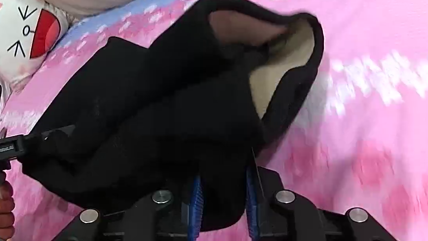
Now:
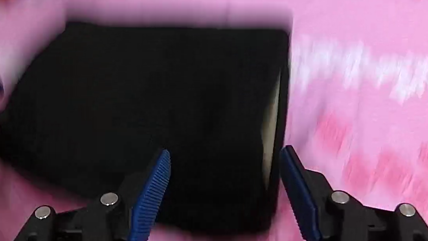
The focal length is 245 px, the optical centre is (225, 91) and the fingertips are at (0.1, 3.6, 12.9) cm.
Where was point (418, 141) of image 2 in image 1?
out of view
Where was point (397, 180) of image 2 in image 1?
out of view
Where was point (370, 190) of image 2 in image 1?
[414, 223]
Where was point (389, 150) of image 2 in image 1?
out of view
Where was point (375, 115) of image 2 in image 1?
[419, 133]
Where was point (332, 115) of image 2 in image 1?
[371, 144]
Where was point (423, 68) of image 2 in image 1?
out of view
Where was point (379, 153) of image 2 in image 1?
[424, 178]
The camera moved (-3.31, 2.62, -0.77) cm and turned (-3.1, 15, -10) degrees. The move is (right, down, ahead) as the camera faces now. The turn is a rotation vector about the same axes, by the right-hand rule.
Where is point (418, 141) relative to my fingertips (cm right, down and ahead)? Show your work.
Match in image 1: out of view, so can't triangulate
Depth ≈ 17.2 cm
Right of the camera ≈ 18.1 cm
Down from the camera ≈ 4.8 cm
Offset = (right, down, depth) - fingertips = (18.1, 4.8, 17.2) - (0.1, 3.6, 12.9) = (18.0, 1.2, 4.3) cm
Is that point where the fingertips would close? no
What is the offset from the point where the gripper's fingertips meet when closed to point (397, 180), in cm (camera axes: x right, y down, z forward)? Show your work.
Match in image 1: out of view, so can't triangulate
Depth ≈ 15.6 cm
Right of the camera ≈ 14.4 cm
Down from the camera ≈ 7.4 cm
Offset = (right, down, depth) - fingertips = (14.4, 7.4, 15.6) - (0.1, 3.6, 12.9) = (14.3, 3.8, 2.7) cm
Is that point where the fingertips would close? no
